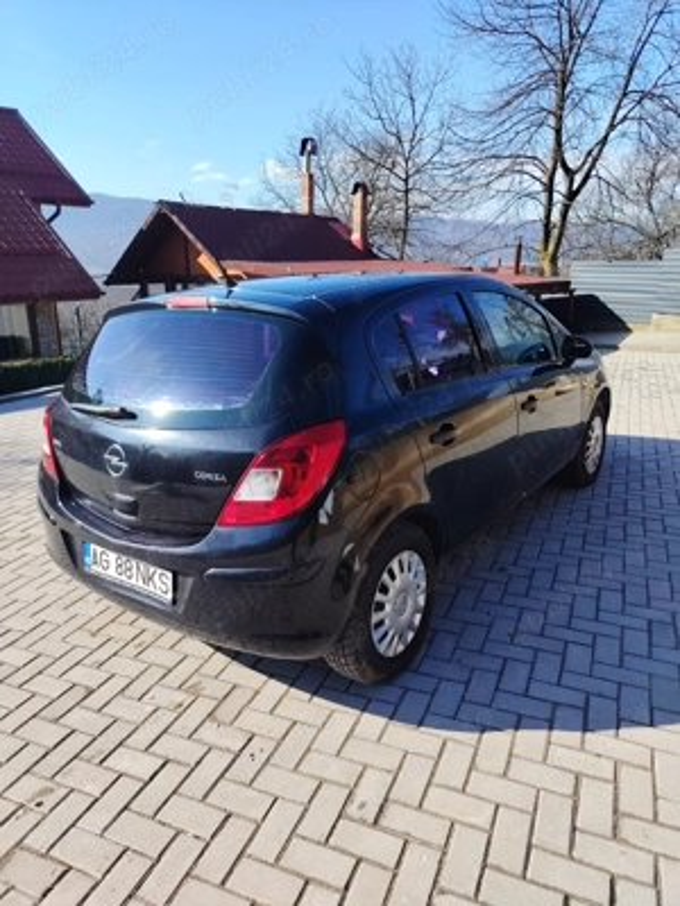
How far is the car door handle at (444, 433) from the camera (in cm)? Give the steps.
Edge pixels: (428, 437), (456, 437)
Real size ≈ 10.1 cm
Apparent size = 456 − 428 = 28 px
Focal length ≈ 630 px
Distance from the camera = focal length × real size ÷ apparent size = 630 × 10.1 ÷ 28 = 227.2 cm
